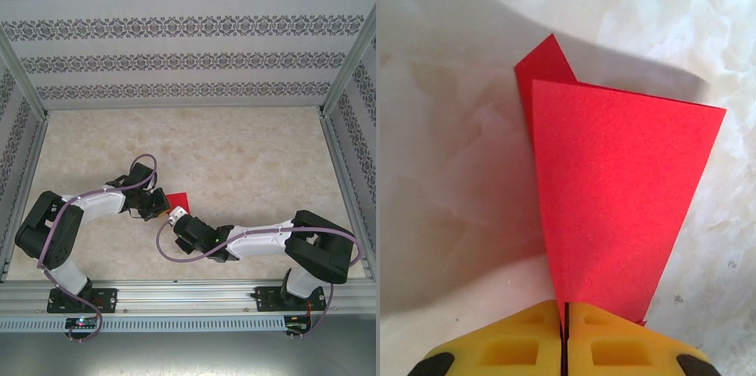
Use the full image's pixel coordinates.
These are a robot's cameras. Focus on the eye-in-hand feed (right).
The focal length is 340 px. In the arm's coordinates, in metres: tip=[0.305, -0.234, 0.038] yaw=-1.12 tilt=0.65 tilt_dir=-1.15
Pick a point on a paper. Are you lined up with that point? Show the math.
Paper: at (620, 183)
Going straight down, the gripper lands at: (520, 271)
Error right in the picture ≈ 0.033 m
Error up in the picture ≈ 0.026 m
Picture right, in the arm's axes = (cos(yaw), sin(yaw)) = (cos(-1.12), sin(-1.12)) = (0.436, -0.900)
Picture up, in the arm's axes = (-sin(yaw), cos(yaw)) = (0.900, 0.436)
Move = error right × picture right + error up × picture up = 0.033 × (0.436, -0.900) + 0.026 × (0.900, 0.436) = (0.038, -0.018) m
Target = tip + move = (0.305, -0.234) + (0.038, -0.018) = (0.343, -0.252) m
Length of the move = √(0.038² + (-0.018)²) = 0.042 m
Lined up (within 0.02 m)? 0.042 ≥ 0.02, so no
